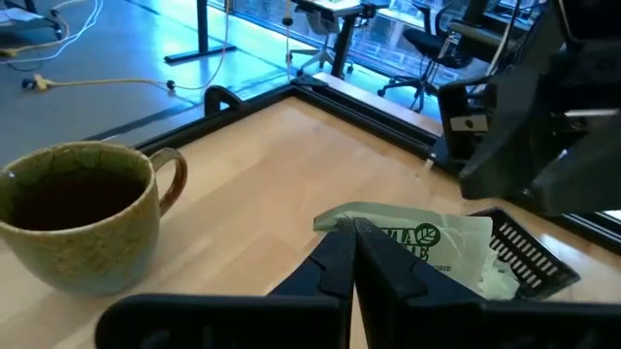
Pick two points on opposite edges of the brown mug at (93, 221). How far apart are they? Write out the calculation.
True span: about 12.6 cm
Opposite edges: (93, 142), (93, 294)
Span in pixels = 294 - 142 = 152 px
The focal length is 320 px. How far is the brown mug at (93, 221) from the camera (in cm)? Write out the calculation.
Distance from the camera = focal length * true span / span in pixels = 320 * 12.6 / 152 = 26.5 cm
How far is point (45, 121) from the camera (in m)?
1.902
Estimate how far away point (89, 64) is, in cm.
254.9
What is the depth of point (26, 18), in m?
2.619
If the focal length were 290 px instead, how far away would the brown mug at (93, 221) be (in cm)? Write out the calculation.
Distance from the camera = focal length * true span / span in pixels = 290 * 12.6 / 152 = 24.0 cm
